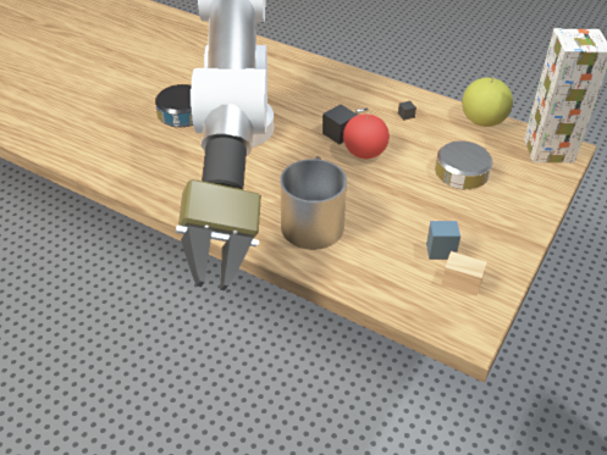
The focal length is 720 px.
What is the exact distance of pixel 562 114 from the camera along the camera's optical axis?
1065 millimetres

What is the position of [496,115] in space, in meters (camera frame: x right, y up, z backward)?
(0.315, 0.183, -1.154)

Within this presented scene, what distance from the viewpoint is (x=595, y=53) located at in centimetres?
99.1

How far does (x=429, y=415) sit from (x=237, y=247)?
40.25 inches

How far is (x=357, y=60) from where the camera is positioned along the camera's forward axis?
2816 mm

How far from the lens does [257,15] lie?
1.013 m

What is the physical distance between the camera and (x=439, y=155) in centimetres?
109.0

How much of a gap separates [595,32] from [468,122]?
255 mm

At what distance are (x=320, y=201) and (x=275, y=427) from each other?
0.889 metres

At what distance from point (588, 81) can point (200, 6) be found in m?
0.566

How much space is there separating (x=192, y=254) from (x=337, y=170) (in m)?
0.264

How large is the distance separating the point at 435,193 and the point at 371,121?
0.484ft

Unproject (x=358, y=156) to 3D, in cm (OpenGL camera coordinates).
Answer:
(8.6, 11.1, -111.5)

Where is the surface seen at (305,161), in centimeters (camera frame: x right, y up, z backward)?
(0.4, 9.2, -99.2)

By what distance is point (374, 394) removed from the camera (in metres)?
1.727

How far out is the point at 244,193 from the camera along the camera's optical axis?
86.0 centimetres

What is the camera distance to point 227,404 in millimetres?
1708

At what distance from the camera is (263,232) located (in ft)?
3.331
